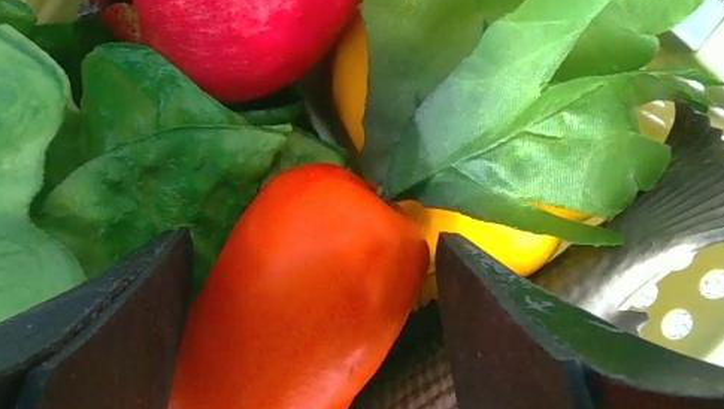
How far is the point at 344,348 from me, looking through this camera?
12.9 cm
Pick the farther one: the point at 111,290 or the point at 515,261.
The point at 515,261
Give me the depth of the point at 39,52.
12.9 cm
